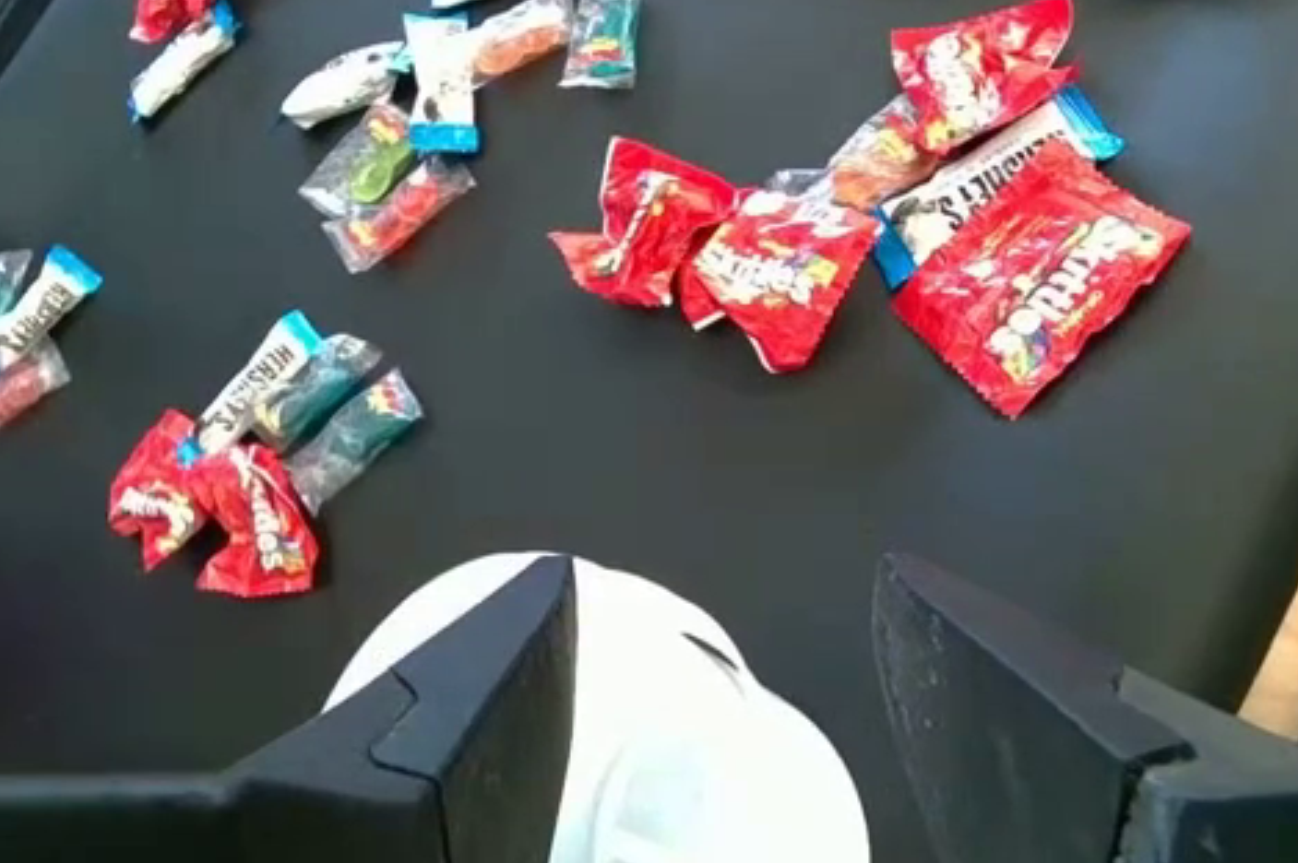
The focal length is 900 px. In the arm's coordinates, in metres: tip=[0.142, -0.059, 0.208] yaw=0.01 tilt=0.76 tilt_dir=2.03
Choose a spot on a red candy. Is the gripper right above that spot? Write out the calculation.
Red candy: at (1039, 272)
Spot straight below the gripper: (934, 672)
Gap right in the picture: about 0.048 m
Gap up in the picture: about 0.133 m
Picture right, in the arm's axes = (cos(yaw), sin(yaw)) = (cos(0.01), sin(0.01)) = (1.000, 0.010)
Picture up, in the arm's axes = (-sin(yaw), cos(yaw)) = (-0.010, 1.000)
Move = gap right * picture right + gap up * picture up = 0.048 * (1.000, 0.010) + 0.133 * (-0.010, 1.000) = (0.047, 0.133) m
Target = tip + move = (0.142, -0.059) + (0.047, 0.133) = (0.189, 0.074) m
Length of the move = sqrt(0.047^2 + 0.133^2) = 0.141 m
Lined up (within 0.02 m)? 0.141 >= 0.02, so no
